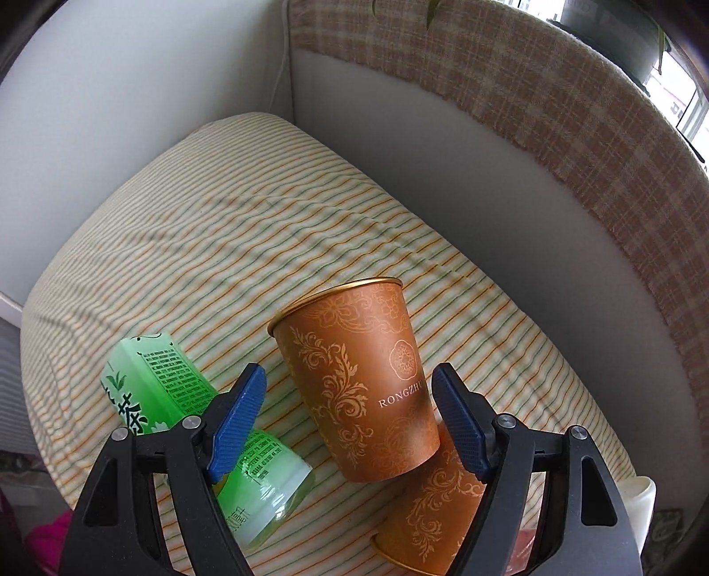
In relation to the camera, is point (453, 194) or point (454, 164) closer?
point (454, 164)

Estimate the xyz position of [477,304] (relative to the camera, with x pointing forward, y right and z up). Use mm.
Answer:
(185, 94, -7)

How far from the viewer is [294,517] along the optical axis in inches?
4.76

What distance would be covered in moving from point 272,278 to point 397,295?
98 millimetres

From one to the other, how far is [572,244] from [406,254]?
175 millimetres

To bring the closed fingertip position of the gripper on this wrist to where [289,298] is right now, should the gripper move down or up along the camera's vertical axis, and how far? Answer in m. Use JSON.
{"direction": "up", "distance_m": 0.034}

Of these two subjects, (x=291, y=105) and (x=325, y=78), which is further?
(x=291, y=105)

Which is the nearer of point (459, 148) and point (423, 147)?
point (459, 148)

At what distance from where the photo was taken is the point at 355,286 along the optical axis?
0.110 metres

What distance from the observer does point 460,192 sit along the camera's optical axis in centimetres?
27.1

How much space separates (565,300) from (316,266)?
0.872 ft

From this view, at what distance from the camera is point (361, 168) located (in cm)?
36.5

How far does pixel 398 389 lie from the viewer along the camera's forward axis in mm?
105

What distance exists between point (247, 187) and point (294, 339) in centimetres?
17.2

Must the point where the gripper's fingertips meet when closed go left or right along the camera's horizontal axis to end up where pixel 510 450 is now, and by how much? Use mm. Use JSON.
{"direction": "right", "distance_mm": 44}

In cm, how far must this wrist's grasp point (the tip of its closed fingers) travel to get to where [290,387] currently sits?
4.9

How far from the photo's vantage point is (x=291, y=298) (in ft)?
0.589

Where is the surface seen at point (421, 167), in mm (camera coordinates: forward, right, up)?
(289, 85, 150)

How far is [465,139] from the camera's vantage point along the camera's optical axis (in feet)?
0.732

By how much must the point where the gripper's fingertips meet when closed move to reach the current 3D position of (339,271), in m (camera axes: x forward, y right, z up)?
(0.060, -0.008, 0.053)

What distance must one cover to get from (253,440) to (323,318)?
0.205ft

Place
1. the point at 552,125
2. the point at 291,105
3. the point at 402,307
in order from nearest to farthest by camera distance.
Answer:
the point at 402,307 < the point at 552,125 < the point at 291,105

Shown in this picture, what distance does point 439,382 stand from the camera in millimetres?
105

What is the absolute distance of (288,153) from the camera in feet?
0.801

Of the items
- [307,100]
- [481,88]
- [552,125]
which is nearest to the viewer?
[552,125]

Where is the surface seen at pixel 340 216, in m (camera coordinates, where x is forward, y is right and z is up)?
(0.210, -0.006, 0.062)

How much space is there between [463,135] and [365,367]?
0.246 meters
